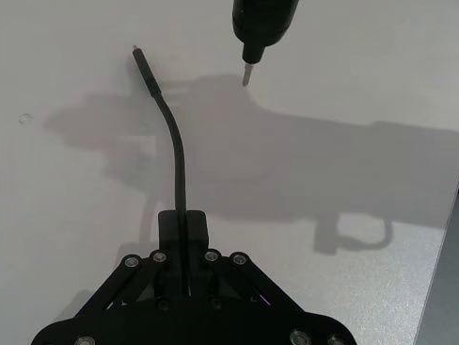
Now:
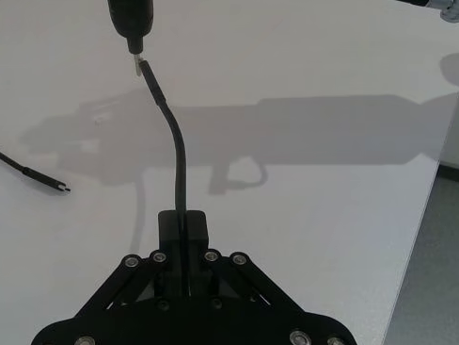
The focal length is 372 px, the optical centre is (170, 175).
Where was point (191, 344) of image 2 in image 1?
on the gripper
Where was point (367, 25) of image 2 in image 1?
[370, 7]
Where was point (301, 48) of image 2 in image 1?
[294, 27]
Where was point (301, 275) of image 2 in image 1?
out of view
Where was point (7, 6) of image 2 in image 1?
out of view
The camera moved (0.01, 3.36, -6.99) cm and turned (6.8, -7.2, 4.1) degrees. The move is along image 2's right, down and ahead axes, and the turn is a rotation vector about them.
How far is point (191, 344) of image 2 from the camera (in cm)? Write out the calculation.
In image 1: it moves with the camera, so can't triangulate
Depth by eye ≈ 10.0 cm
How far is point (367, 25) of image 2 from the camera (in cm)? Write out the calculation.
In image 1: (370, 7)
Lens distortion: small
With the camera's turn undone = (370, 7) rotated by (-6.8, 7.2, -4.1) degrees = (411, 32)
Parallax in x = 411 - 367 = 44 px
Pixels from centre = 411 - 170 = 241 px
Depth = (focal length · move right - pixels from centre · move ahead) / parallax = (372 · 0.01 - 241 · (-6.99)) / 44 = (3.72 - (-1684.59)) / 44 = 1688.31 / 44 = 38.4 cm
